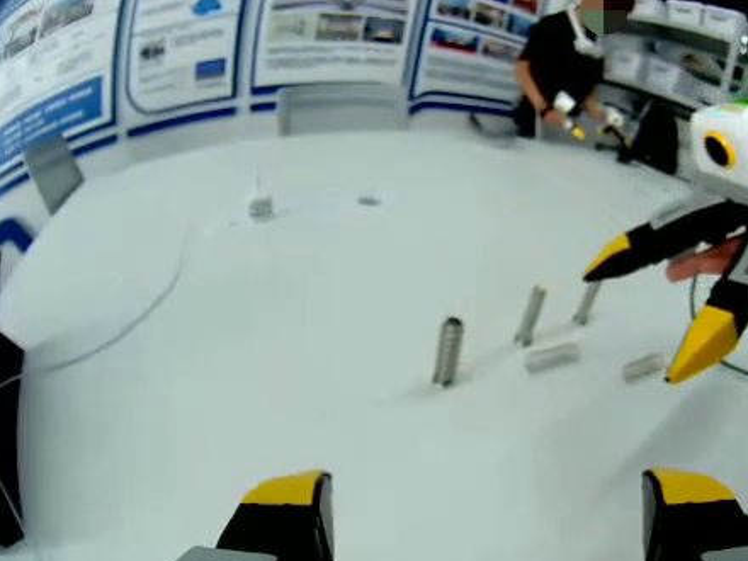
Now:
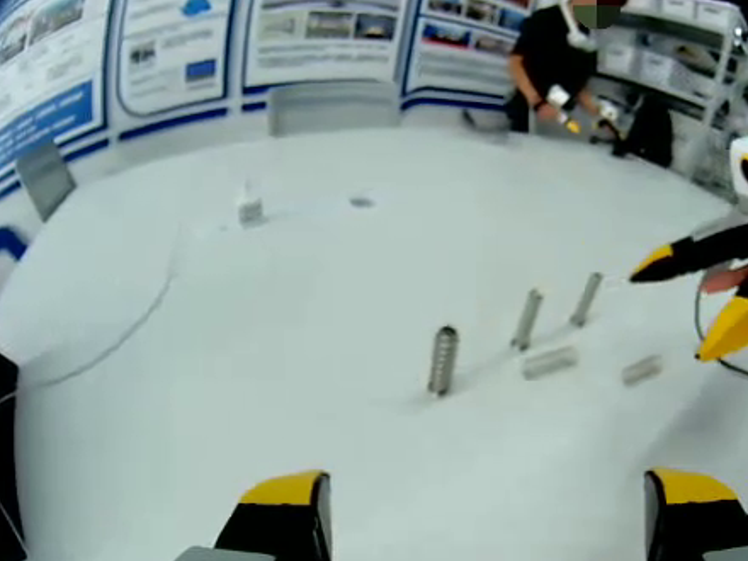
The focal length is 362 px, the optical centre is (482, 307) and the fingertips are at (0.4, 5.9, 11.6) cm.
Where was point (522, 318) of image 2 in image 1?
[526, 314]
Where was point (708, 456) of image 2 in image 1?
[705, 455]
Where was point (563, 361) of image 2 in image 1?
[565, 357]
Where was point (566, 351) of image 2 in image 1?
[569, 347]
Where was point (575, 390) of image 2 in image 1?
[577, 386]
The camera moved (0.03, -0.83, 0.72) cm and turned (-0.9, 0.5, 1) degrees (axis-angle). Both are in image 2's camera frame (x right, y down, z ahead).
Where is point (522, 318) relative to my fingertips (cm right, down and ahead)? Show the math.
Same point in image 1: (526, 314)
Lens distortion: small
Corrected for the turn = (526, 314) rotated by (0.9, -0.5, -1) degrees = (523, 308)
Shift in y = 308 − 318 = -10 px
Pixels from centre = 308 − 307 = 1 px
Depth = (focal length × move down − pixels from centre × move ahead) / shift = (362 × (-0.83) − 1 × 0.72) / (-10) = (-300.46 − 0.72) / (-10) = -301.18 / (-10) = 30.1 cm
Right of the camera = (x − centre x) × depth / focal length = (522 − 482) × 30.1 / 362 = 3.3 cm
Down from the camera = (y − centre y) × depth / focal length = (318 − 307) × 30.1 / 362 = 0.9 cm
From the fingertips = (right, down, depth) − fingertips = (3.3, 0.9, 30.1) − (0.4, 5.9, 11.6) = (2.9, -5.0, 18.5) cm
Between the fingers? no
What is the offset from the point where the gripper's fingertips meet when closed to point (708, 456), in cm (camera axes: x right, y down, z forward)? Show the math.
Same point in image 1: (705, 455)
Lens distortion: too large to triangulate
Estimated depth ≈ 24.2 cm
Right of the camera ≈ 19.0 cm
Down from the camera ≈ 12.5 cm
From the fingertips = (right, down, depth) − fingertips = (19.0, 12.5, 24.2) − (0.4, 5.9, 11.6) = (18.6, 6.6, 12.6) cm
Between the fingers? no
